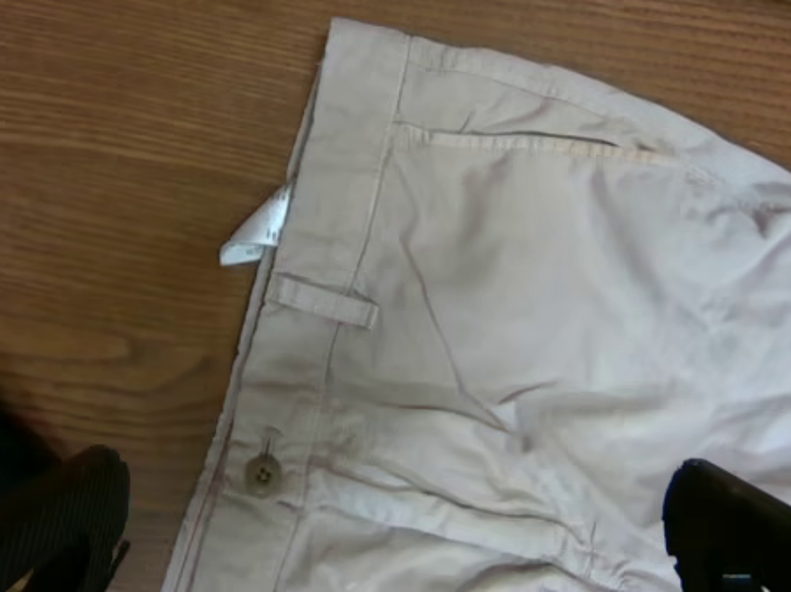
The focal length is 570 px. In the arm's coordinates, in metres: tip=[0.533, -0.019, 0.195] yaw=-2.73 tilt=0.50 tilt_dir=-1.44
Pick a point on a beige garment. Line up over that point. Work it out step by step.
Beige garment: at (572, 303)
Spot straight below the gripper: (342, 351)
Gap right in the image ≈ 0.123 m
Gap up in the image ≈ 0.026 m
Image right, in the arm's axes = (cos(yaw), sin(yaw)) = (cos(-2.73), sin(-2.73)) = (-0.916, -0.400)
Image up, in the arm's axes = (-sin(yaw), cos(yaw)) = (0.400, -0.916)
Move = gap right × image right + gap up × image up = 0.123 × (-0.916, -0.400) + 0.026 × (0.400, -0.916) = (-0.102, -0.073) m
Target = tip + move = (0.533, -0.019) + (-0.102, -0.073) = (0.431, -0.092) m
Distance to move = √((-0.102)² + (-0.073)²) = 0.125 m
Lined up already (within 0.02 m)? 0.125 ≥ 0.02, so no
